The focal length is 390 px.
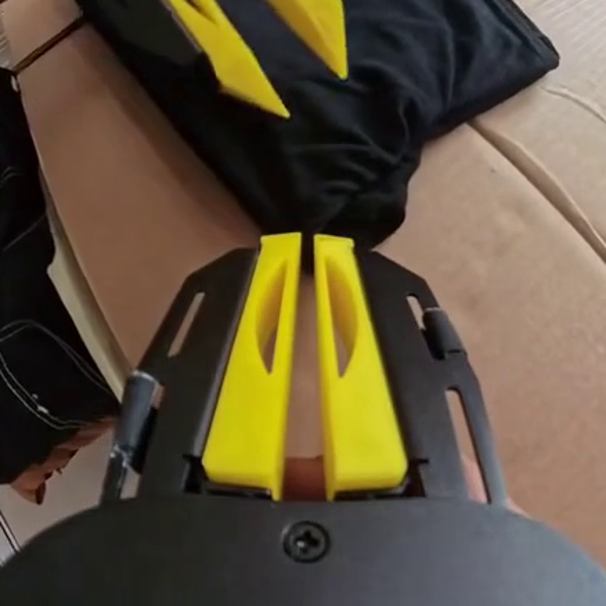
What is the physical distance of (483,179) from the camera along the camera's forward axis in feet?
1.00

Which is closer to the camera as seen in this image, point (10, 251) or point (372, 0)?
point (372, 0)

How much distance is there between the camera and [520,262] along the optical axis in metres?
0.29

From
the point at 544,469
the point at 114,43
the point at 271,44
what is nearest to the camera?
the point at 544,469

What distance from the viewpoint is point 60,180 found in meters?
0.34

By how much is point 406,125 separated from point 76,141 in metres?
0.34

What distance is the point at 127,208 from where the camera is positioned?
0.33 m

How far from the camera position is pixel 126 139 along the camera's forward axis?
0.34 m

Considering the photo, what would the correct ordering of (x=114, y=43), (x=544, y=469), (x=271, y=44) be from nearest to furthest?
1. (x=544, y=469)
2. (x=271, y=44)
3. (x=114, y=43)

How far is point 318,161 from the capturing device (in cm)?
27.7

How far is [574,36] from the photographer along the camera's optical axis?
338 millimetres

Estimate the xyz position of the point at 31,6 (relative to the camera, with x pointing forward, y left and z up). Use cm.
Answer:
(44.4, 48.2, 48.9)

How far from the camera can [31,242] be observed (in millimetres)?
404

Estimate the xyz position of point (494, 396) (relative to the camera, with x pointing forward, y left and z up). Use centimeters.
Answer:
(26.8, -14.2, -7.3)

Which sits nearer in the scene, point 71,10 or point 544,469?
point 544,469

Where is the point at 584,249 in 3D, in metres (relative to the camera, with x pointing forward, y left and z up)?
(0.283, -0.244, 0.038)

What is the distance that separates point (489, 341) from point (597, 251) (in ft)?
0.45

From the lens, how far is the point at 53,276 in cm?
31.6

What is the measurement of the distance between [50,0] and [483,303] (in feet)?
2.51

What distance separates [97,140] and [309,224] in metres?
0.26

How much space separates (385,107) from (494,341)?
202 millimetres

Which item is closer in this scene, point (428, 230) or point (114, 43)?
point (428, 230)

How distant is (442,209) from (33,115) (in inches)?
18.93
